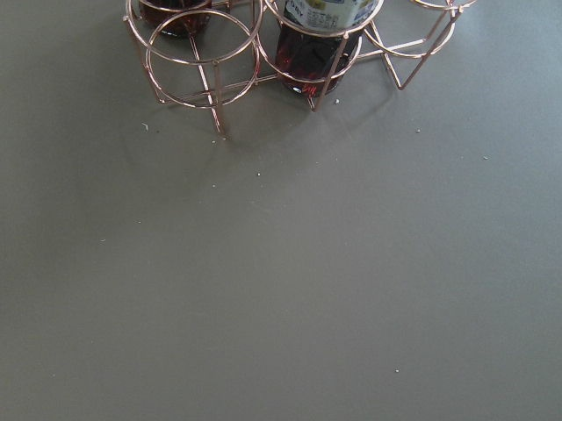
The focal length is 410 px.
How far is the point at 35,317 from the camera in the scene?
0.318m

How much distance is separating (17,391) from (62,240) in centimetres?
11.7

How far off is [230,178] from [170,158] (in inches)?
2.17

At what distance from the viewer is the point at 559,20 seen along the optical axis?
437 millimetres

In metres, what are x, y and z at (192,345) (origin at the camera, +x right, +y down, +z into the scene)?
(-0.071, 0.106, 0.326)

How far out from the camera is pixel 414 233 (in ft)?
1.203

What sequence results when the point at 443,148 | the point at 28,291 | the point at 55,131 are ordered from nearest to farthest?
the point at 28,291 → the point at 55,131 → the point at 443,148

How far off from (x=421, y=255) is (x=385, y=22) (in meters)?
0.237

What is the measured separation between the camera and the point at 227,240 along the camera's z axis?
0.348 meters

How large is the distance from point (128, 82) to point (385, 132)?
9.51 inches

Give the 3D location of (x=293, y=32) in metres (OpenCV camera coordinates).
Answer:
(0.009, -0.132, 0.299)

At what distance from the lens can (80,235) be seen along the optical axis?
1.102ft

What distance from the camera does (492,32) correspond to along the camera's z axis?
1.394 ft

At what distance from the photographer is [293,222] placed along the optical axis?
1.172 ft

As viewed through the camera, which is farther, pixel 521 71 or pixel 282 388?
pixel 521 71

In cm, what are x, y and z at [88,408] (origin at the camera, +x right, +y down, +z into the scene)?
(-14.6, 14.8, 30.8)

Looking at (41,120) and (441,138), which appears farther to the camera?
(441,138)

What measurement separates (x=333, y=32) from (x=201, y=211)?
177mm

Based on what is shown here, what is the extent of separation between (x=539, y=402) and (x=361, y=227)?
21.1 cm

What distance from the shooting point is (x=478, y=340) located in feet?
1.152

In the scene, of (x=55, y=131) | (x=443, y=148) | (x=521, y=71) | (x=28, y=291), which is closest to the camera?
(x=28, y=291)

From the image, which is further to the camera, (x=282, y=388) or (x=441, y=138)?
(x=441, y=138)

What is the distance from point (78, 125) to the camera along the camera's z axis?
1.169ft
